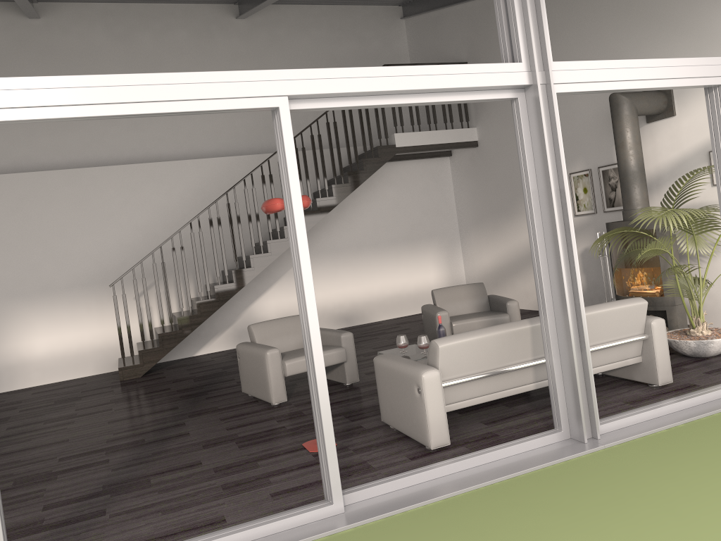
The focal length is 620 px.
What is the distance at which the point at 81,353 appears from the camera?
354 inches

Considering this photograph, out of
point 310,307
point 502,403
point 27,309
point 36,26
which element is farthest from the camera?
point 36,26

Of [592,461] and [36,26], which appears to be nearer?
[592,461]

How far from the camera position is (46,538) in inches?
138

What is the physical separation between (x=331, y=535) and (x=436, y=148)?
7.73m

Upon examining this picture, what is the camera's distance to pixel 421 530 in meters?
3.00

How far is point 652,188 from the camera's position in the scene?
7.14m

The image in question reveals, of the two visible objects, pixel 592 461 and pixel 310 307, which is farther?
pixel 592 461

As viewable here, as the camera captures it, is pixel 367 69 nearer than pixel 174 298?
Yes

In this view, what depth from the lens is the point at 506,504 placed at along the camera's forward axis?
3.16 m

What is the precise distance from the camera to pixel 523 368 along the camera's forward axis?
14.2ft

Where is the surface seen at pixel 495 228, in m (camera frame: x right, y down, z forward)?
(2.20, -0.29, 10.20)

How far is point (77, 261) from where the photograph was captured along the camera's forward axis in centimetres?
900

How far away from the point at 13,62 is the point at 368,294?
6715 millimetres

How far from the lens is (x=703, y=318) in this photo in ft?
18.2

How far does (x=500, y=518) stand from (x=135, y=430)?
377 centimetres

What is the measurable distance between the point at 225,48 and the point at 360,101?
8226mm

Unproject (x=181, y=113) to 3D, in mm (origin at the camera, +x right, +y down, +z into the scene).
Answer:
(-883, -656, 3073)

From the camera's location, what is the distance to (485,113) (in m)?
10.0

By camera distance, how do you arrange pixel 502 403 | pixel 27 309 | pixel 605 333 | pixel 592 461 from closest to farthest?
pixel 592 461, pixel 605 333, pixel 502 403, pixel 27 309

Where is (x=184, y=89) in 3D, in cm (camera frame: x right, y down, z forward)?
(-86, -77, 305)

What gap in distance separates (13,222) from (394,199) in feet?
19.2

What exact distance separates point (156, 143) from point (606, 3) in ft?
23.3
